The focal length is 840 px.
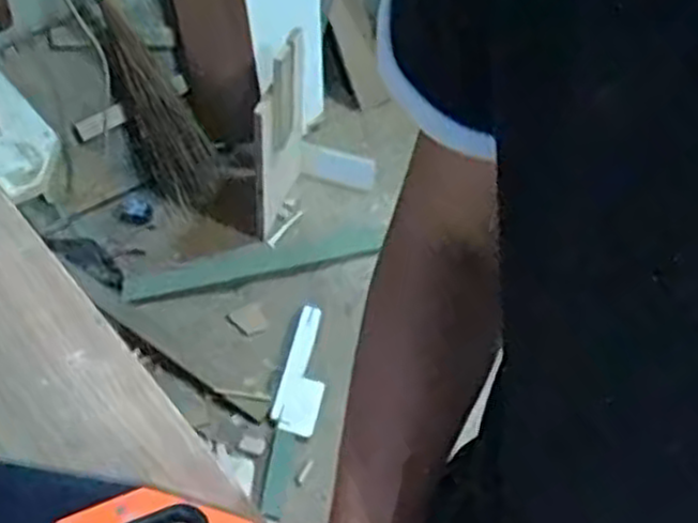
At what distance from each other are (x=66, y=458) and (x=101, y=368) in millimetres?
93

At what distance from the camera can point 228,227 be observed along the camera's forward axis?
72.98 inches

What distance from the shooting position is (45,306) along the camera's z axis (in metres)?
0.78

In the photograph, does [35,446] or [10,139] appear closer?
[35,446]

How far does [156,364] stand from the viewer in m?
1.56

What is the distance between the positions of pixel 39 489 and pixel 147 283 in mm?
1060

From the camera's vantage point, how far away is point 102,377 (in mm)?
736

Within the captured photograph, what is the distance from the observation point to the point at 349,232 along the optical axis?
6.003ft

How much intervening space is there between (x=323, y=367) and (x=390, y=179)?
536 mm

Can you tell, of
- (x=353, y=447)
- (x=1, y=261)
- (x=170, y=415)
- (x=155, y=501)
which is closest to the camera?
(x=353, y=447)

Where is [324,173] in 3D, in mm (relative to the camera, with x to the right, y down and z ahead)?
(-58, -199, 1919)

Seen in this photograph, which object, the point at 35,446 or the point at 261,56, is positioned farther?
the point at 261,56

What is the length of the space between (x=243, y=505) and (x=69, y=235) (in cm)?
119.3

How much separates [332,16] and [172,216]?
616 millimetres

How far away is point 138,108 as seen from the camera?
1.84 metres

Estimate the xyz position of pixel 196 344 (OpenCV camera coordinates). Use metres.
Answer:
(-0.298, 0.163, 1.608)

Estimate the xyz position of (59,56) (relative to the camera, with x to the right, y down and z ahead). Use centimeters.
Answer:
(-60.4, -42.7, 171.5)

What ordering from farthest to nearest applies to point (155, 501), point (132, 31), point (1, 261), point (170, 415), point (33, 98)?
point (132, 31) → point (33, 98) → point (1, 261) → point (170, 415) → point (155, 501)

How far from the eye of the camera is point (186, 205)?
1.84 meters

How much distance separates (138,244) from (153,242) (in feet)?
0.10

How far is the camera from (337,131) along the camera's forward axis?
200.7cm

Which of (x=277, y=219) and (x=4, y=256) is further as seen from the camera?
(x=277, y=219)

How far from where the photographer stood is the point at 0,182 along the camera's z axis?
885mm
